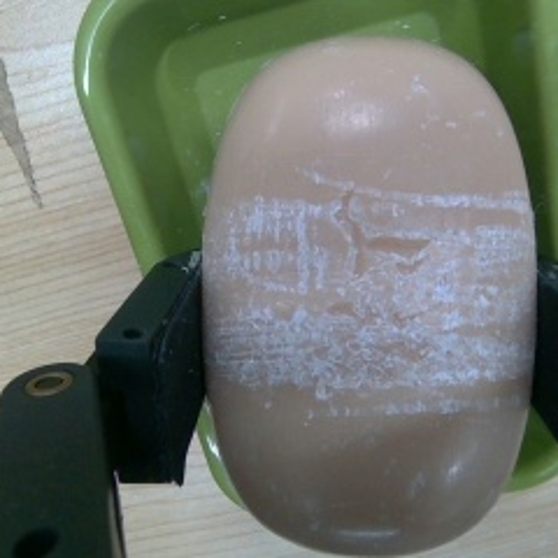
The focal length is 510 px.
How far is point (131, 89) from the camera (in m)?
0.11
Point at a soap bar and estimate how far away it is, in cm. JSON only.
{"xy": [368, 233], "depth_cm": 6.9}
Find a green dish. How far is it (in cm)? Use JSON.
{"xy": [170, 54], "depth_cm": 11.8}
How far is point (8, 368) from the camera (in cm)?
16.2
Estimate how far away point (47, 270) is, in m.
0.15
